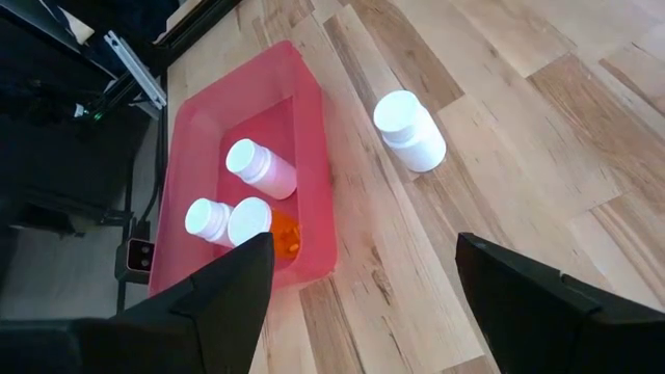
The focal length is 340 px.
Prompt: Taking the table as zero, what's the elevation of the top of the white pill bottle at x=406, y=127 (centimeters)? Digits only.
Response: 7.0

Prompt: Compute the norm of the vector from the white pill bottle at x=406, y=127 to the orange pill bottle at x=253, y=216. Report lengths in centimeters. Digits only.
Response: 14.8

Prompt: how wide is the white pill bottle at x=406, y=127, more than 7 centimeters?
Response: No.

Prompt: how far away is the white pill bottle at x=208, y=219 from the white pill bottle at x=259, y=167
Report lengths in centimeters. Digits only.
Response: 6.8

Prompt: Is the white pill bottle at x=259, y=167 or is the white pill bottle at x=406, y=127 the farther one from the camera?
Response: white pill bottle at x=259, y=167

